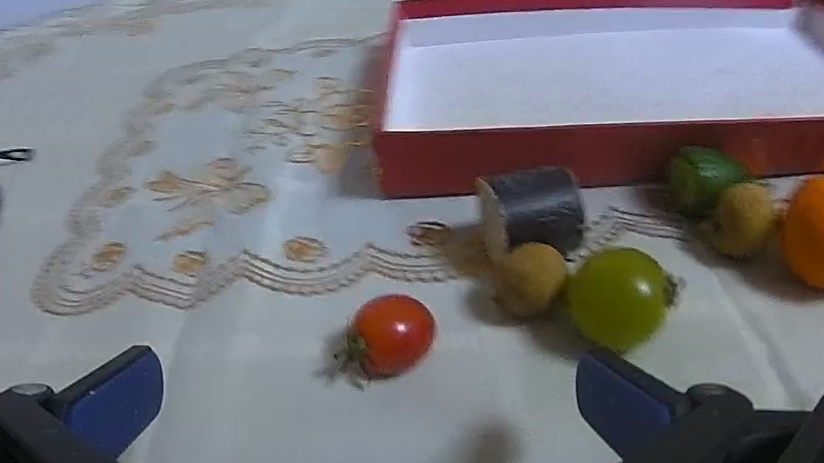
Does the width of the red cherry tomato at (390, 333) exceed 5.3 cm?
No
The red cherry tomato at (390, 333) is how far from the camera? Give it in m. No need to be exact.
0.20 m
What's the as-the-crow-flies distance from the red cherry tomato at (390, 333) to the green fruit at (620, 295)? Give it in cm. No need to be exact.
7 cm
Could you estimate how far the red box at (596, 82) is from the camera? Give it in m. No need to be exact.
0.35 m
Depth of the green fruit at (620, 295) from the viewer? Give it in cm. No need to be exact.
18 cm
